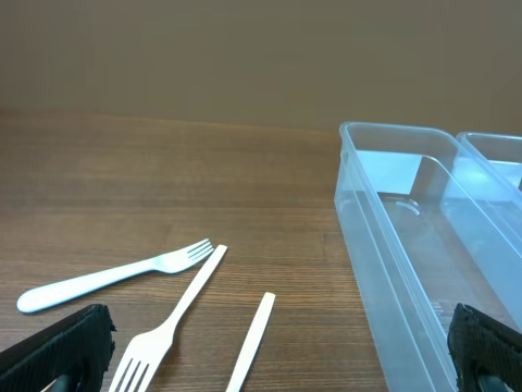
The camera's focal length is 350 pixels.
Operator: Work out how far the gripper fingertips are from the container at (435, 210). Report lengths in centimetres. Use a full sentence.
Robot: Distance from the claw tips to the container at (435, 210) is estimated at 39.8 cm.
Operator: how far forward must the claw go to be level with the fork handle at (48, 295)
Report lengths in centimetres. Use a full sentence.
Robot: In the gripper's forward direction, the gap from the tips to the fork handle at (48, 295) measures 14.7 cm.
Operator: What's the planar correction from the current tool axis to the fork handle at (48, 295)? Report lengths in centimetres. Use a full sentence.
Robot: Aligning the claw with the fork handle at (48, 295) in gripper coordinates takes 18.8 cm to the left and 12.3 cm down.
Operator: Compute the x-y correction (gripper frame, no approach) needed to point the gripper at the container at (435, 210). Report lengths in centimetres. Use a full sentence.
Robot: The alignment correction needed for the container at (435, 210) in gripper coordinates is 19.3 cm to the right and 13.8 cm down.
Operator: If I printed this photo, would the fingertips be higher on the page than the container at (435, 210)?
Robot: No.
